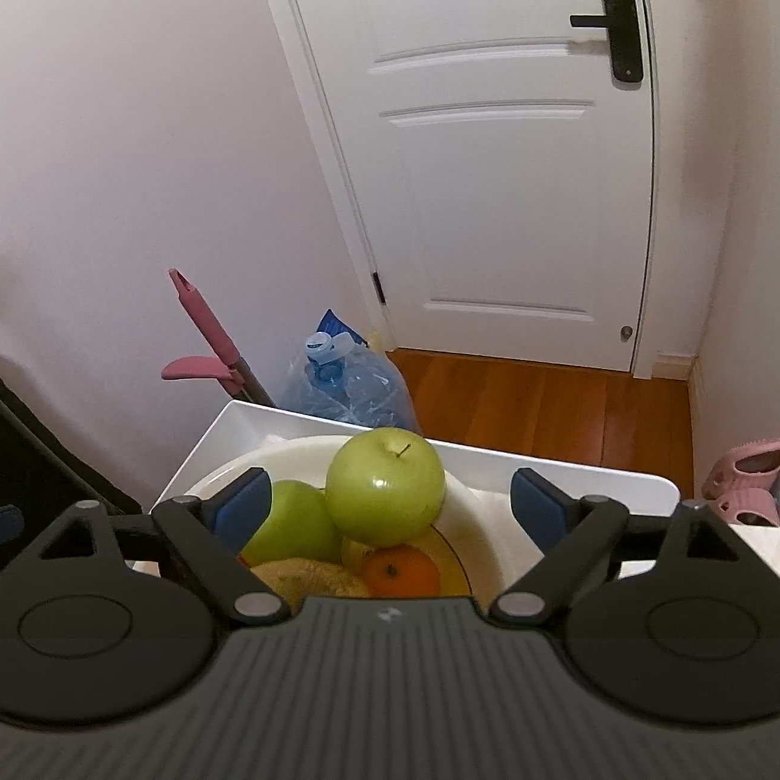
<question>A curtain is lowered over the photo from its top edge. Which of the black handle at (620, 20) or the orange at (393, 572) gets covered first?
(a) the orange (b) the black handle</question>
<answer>b</answer>
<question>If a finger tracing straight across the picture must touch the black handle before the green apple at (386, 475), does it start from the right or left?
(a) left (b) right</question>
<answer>b</answer>
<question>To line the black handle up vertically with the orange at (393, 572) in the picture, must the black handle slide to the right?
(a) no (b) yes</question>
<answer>a</answer>
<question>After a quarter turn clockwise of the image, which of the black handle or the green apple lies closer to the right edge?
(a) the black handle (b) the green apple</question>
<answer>a</answer>
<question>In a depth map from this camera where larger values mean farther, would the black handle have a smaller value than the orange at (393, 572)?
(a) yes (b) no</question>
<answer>b</answer>
